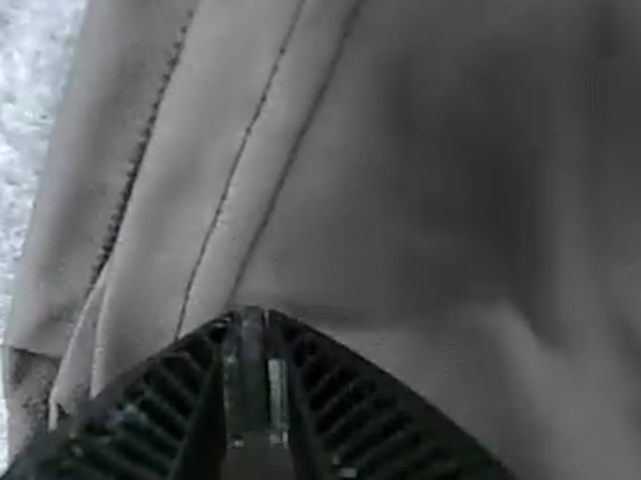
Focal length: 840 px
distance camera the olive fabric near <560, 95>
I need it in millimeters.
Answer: 105 mm
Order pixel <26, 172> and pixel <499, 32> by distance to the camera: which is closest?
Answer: pixel <499, 32>
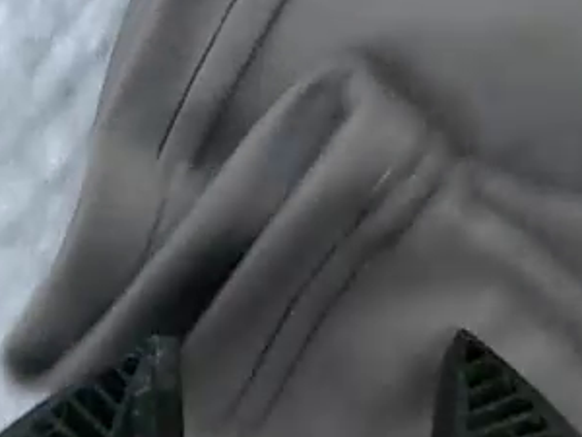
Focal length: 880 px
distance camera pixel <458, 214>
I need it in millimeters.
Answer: 131 mm
